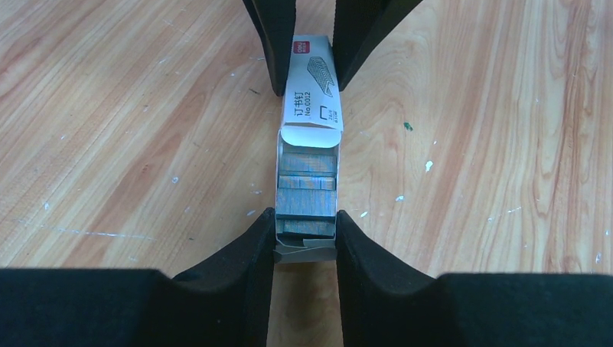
depth reading for the spot at pixel (180, 332)	1.7 inches
camera-to-spot at pixel (109, 41) distance	7.5 inches
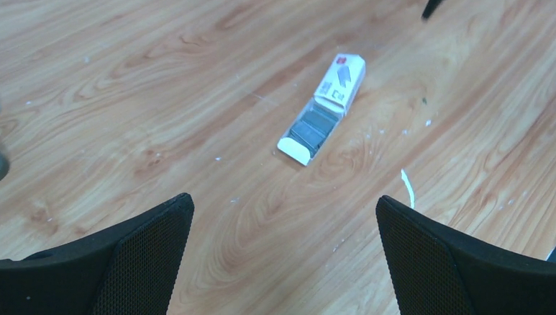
depth reading for the spot at pixel (123, 201)	9.7 inches
camera-to-spot at pixel (161, 58) distance	12.3 inches
